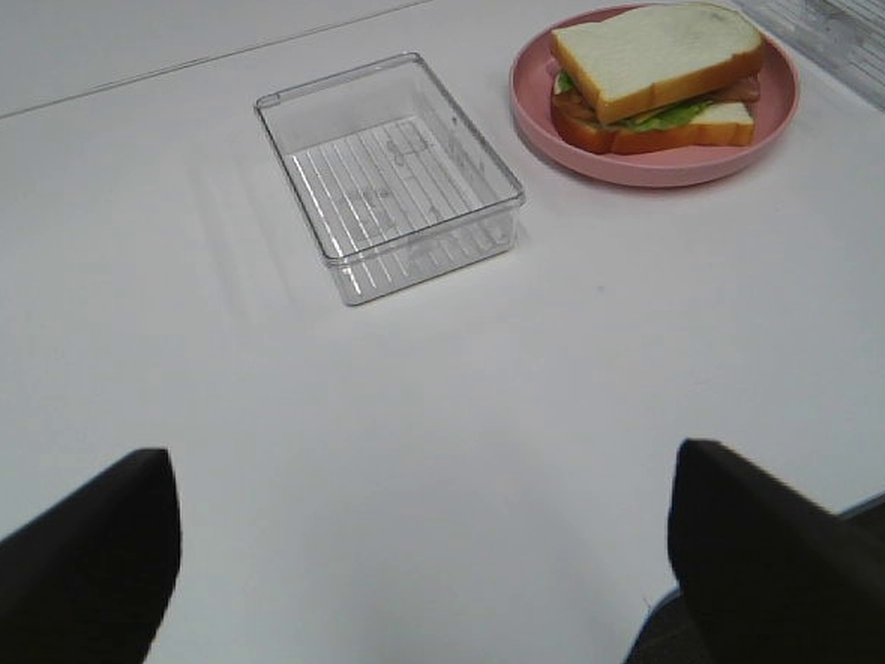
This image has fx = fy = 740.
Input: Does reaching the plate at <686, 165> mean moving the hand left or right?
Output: Right
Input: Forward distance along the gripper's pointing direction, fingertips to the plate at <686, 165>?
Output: Approx. 39.5 cm
